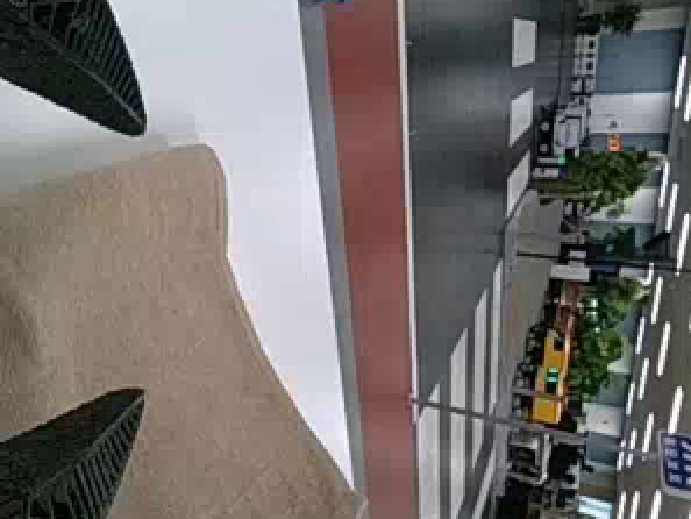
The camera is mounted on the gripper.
Question: Which is the closer of the two, the spot at pixel column 171, row 240 or the spot at pixel column 680, row 187?
Answer: spot at pixel column 171, row 240

Question: Distance of the spot at pixel column 680, row 187 relative to the spot at pixel column 524, row 292 in centimetres? Just the number.
Answer: 449

Question: Tell me how far into the scene the spot at pixel column 659, row 47 sits, measured from the camera. Answer in centimetres. Just the number.
Answer: 1147

